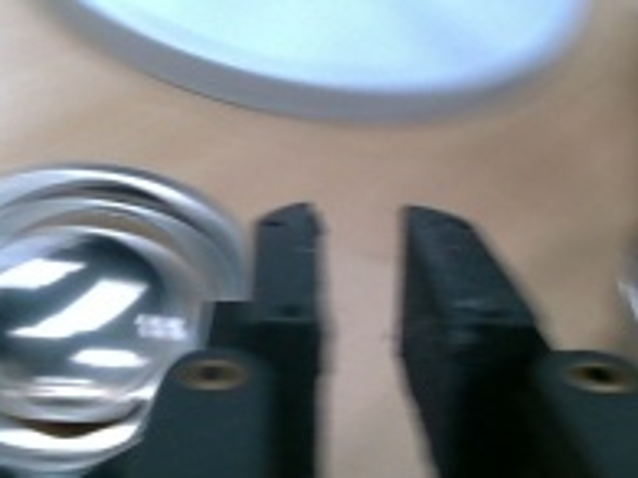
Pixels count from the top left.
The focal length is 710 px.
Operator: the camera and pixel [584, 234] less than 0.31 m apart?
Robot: Yes
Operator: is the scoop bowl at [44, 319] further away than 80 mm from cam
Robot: Yes
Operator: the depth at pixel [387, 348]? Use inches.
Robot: Estimated at 6.3 in.
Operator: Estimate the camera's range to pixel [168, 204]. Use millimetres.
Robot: Around 155 mm.
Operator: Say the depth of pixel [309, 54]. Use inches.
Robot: That's 8.0 in.
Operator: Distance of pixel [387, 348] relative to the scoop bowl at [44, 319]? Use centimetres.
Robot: 7.4 cm or so.
